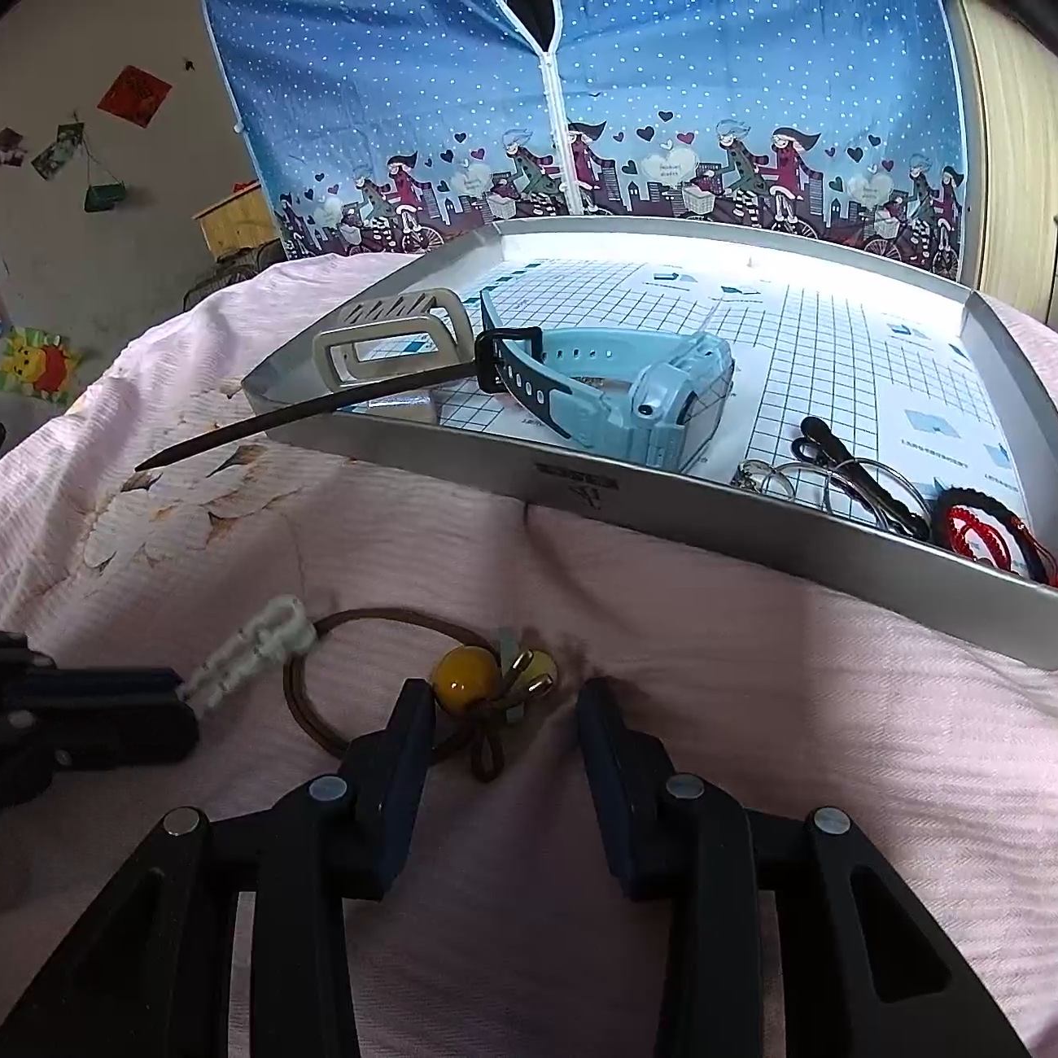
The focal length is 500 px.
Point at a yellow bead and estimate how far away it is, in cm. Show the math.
Pixel: (465, 680)
Edges: (435, 694), (496, 659)
Span in the image = √((496 - 435)² + (694 - 659)²) = 70 px
Physical span ≈ 1.6 cm
Depth = focal length · physical span / span in the image = 500 · 1.6 / 70 = 11.4 cm
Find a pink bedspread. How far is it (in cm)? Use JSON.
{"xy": [802, 733], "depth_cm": 9.0}
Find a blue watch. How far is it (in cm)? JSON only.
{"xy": [639, 383], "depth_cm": 12.2}
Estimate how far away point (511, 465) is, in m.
0.145
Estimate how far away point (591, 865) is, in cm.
8.4
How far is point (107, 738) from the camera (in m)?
0.085
